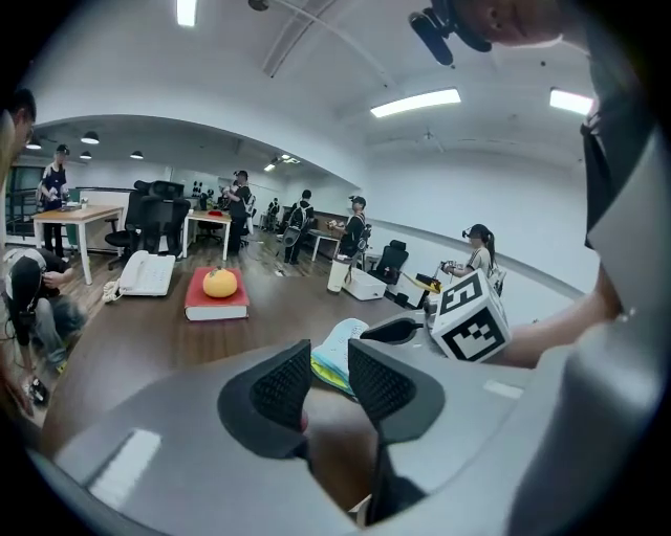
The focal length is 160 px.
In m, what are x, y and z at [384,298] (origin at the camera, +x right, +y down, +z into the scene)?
(0.311, 0.194, 0.876)

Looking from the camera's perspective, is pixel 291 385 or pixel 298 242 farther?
pixel 298 242

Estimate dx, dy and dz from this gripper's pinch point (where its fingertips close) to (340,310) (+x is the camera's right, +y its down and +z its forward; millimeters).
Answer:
(32, 130, 517)

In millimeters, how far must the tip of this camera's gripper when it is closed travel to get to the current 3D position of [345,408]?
260

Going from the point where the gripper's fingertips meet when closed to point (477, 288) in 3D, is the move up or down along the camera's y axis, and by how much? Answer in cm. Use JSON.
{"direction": "up", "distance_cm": 3.0}

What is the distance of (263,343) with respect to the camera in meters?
0.352

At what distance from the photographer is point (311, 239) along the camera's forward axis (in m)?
4.625

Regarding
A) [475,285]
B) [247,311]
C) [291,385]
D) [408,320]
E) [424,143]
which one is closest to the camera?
[291,385]

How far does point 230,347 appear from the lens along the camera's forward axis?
30.6 centimetres

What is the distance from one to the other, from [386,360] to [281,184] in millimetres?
6230

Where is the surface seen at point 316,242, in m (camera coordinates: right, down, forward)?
(-0.385, -0.627, 4.234)

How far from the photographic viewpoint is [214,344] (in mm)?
292

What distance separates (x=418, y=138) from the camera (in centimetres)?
219.6

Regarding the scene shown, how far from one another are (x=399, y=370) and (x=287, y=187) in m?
6.178

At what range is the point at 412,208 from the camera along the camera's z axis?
2752 millimetres

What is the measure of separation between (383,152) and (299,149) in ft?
6.673

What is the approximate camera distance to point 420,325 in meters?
0.199

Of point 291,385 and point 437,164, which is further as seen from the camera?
point 437,164

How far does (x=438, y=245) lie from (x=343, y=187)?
9.505ft

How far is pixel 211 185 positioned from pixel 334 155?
4.393 m

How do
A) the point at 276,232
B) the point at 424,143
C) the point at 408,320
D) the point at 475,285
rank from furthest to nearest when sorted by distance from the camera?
the point at 276,232, the point at 424,143, the point at 408,320, the point at 475,285

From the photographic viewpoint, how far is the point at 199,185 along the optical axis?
4.041 metres

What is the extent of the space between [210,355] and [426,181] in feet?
11.590

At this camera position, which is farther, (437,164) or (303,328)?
(437,164)

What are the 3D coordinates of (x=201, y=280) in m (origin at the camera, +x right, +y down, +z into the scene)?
(-0.428, 0.049, 0.442)

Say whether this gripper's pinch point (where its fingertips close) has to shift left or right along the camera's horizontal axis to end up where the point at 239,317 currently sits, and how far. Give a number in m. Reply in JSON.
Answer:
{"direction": "left", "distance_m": 0.270}

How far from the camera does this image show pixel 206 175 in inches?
158.59
